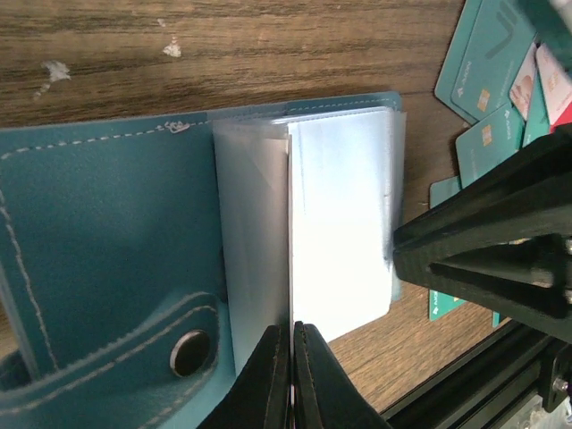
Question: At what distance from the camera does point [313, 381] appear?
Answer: Around 6 centimetres.

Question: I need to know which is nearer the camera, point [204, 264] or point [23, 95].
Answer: Point [23, 95] is nearer the lens.

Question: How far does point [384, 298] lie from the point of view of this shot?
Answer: Its depth is about 16 centimetres.

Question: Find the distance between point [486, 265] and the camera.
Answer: Looks like 15 centimetres.

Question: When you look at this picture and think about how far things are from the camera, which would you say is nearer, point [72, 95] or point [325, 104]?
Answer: Point [72, 95] is in front.

